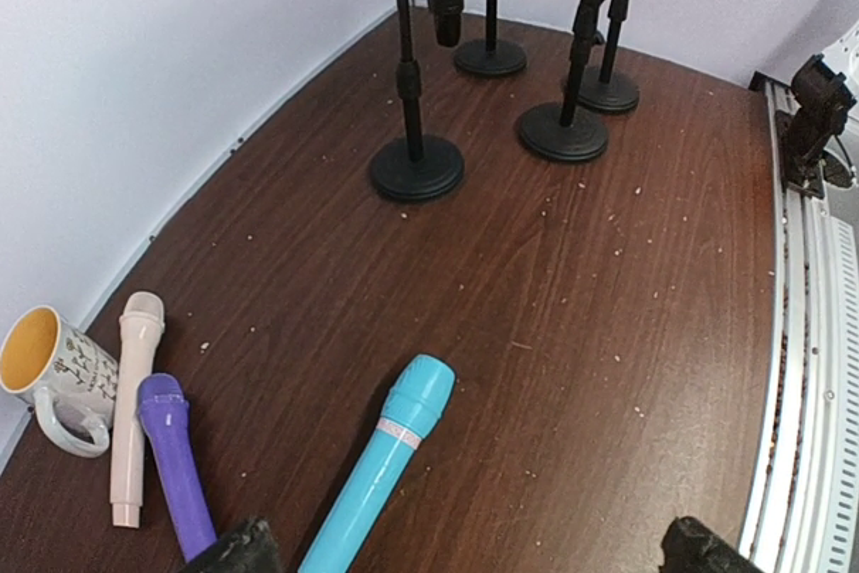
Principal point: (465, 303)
Query: Where does the blue microphone lie, in mm, relative to the point between the gripper's closed fingertips? Use camera axes x right, y down, z forward.
Result: [-36, 17, 266]
